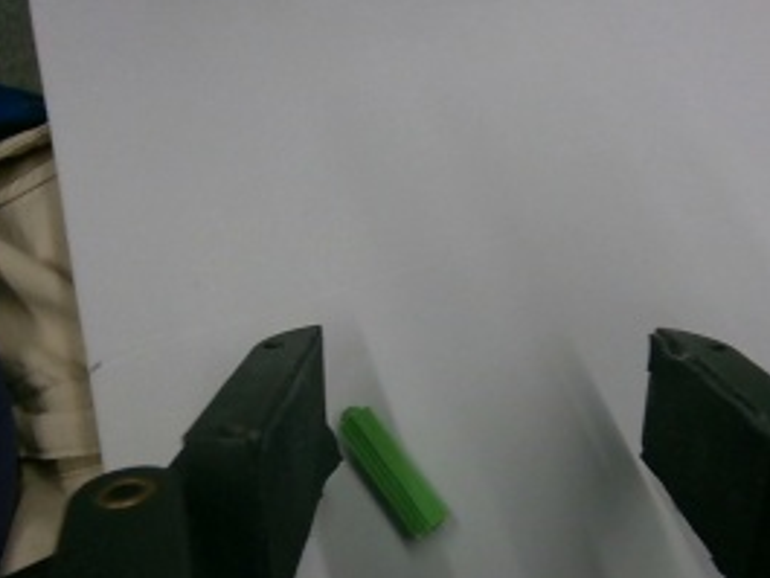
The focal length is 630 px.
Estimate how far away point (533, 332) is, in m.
0.123
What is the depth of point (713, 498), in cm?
7.5
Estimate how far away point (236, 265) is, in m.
0.129
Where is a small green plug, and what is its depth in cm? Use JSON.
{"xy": [393, 471], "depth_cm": 11.0}
